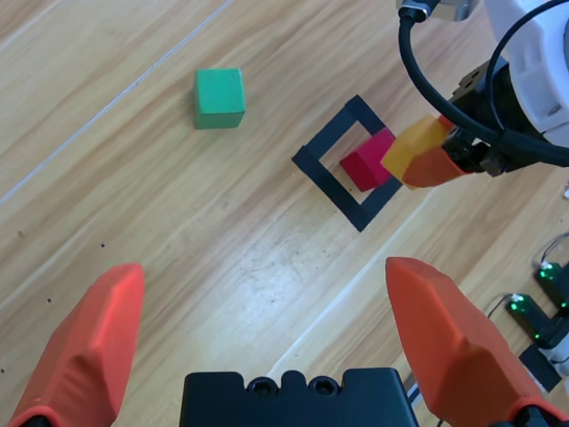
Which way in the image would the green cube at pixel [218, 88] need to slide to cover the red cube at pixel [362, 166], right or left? right
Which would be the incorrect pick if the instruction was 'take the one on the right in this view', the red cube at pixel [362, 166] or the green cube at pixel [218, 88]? the green cube
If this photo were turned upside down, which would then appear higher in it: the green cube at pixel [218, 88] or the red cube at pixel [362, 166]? the red cube
